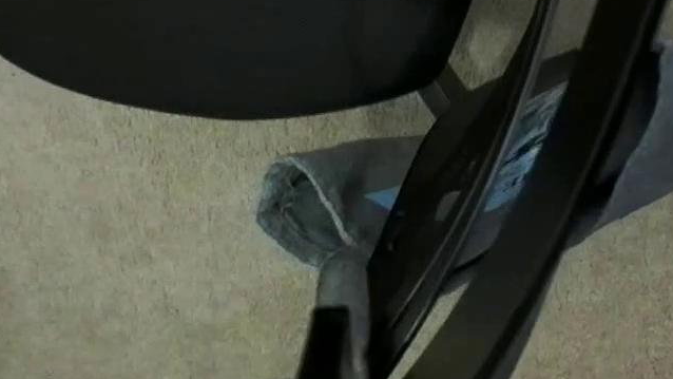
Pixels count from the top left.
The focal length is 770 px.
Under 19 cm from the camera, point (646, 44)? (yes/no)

yes

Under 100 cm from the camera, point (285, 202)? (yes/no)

yes

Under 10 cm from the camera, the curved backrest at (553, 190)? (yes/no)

no

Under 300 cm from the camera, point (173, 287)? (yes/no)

yes

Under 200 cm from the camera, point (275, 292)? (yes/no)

yes

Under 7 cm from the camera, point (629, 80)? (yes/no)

no

